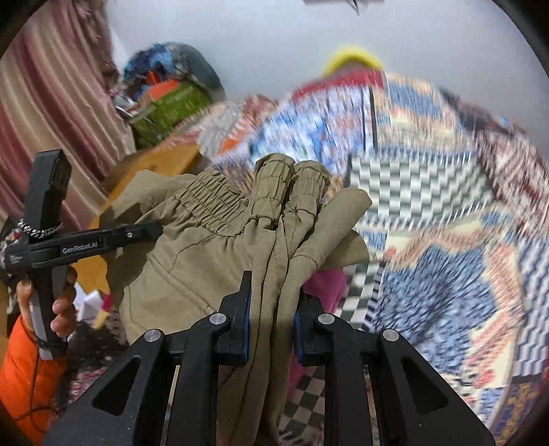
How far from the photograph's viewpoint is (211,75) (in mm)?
1117

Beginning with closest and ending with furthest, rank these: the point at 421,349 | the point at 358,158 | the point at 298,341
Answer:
the point at 298,341, the point at 421,349, the point at 358,158

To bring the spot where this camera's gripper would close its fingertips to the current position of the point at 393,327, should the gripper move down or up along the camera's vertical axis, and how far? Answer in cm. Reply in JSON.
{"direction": "down", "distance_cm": 3.8}

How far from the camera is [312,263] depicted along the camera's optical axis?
0.325 feet

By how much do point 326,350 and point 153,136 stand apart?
1.53 meters

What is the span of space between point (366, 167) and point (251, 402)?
0.30 m

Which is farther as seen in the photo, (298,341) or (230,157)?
(230,157)

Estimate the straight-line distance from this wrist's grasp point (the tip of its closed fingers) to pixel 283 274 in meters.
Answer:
0.03

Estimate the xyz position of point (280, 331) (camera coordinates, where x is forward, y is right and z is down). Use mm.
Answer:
(85, 5, 46)

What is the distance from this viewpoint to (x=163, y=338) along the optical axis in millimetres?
62

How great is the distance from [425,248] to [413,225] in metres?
0.05

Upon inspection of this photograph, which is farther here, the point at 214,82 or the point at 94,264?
the point at 214,82

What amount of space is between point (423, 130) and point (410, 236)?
20.0 centimetres

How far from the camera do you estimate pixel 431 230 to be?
17.1 cm

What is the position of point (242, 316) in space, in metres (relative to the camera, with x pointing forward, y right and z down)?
(0.079, -0.011, 0.035)

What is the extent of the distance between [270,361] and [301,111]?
405mm

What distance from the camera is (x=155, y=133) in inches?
46.26

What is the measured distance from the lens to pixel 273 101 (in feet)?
2.19

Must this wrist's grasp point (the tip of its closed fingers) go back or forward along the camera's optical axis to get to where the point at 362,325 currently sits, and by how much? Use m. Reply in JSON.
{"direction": "forward", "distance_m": 0.025}

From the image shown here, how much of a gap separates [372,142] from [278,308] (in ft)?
0.97

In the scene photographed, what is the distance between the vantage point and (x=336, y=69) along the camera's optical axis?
899 mm

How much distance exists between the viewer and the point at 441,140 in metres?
0.23

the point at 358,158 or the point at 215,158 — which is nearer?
the point at 358,158

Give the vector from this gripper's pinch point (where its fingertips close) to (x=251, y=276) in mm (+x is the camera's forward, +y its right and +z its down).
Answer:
(-26, -10, -12)

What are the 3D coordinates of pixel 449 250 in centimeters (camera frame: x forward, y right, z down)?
(13.0, 15.2, 2.0)

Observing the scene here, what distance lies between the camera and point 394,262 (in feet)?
0.60

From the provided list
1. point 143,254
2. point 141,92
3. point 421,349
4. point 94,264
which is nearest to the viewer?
point 421,349
